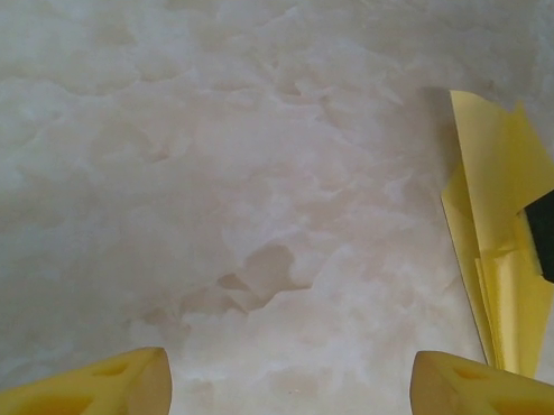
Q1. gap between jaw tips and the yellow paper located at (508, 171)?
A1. Roughly 24.9 centimeters

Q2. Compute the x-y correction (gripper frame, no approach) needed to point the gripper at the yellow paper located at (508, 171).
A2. 14.3 centimeters right / 3.1 centimeters down

